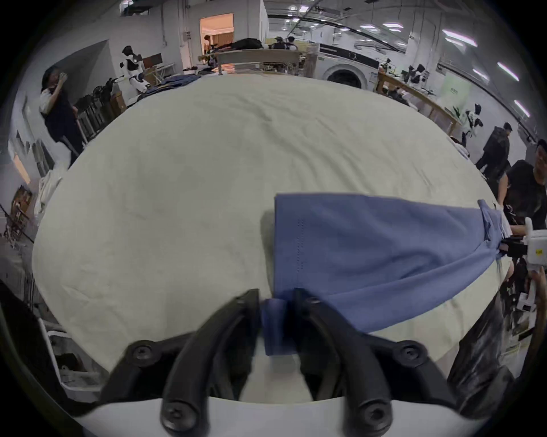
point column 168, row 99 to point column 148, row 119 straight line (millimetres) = 185
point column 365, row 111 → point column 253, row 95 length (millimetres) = 323
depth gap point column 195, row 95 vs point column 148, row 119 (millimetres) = 83
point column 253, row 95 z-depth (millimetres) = 352
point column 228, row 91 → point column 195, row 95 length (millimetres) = 113
